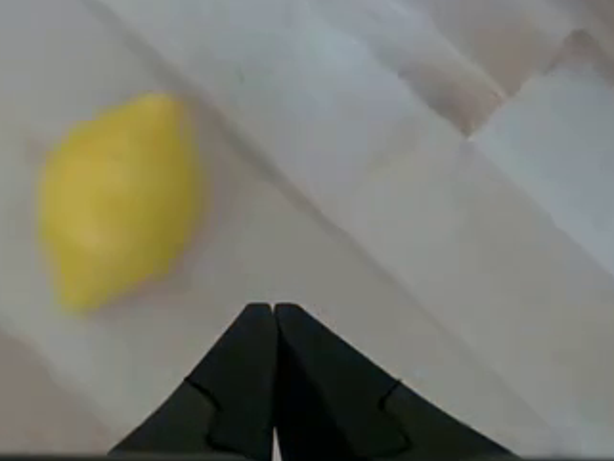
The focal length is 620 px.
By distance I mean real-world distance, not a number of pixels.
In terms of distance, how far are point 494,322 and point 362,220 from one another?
48 mm

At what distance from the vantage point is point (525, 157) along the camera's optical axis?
18.7 cm

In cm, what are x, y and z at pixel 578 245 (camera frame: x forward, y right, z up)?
(18.9, 7.6, -0.4)

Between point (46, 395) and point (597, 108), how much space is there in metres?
0.184

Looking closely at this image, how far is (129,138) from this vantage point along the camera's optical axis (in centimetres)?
15.0

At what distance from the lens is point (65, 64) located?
181 mm

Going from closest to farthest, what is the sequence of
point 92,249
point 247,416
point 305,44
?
point 247,416 < point 92,249 < point 305,44

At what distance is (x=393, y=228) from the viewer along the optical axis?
7.38 inches

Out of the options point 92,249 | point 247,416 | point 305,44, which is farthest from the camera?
point 305,44

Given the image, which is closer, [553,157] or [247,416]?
[247,416]

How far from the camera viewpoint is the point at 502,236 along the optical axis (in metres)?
0.188

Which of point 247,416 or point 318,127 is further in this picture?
point 318,127

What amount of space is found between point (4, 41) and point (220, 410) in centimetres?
16.1

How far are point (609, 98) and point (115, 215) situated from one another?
0.459 feet

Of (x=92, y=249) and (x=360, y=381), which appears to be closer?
(x=360, y=381)

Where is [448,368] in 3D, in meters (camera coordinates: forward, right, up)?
(0.191, 0.040, -0.040)

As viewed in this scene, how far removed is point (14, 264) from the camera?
0.606 feet

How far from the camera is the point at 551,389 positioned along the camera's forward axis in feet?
0.630

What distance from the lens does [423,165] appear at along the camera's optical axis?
0.186m

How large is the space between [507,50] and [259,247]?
9.0cm

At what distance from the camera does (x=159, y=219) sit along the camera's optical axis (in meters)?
0.157

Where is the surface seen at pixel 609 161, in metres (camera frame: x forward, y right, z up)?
(0.188, 0.083, 0.019)
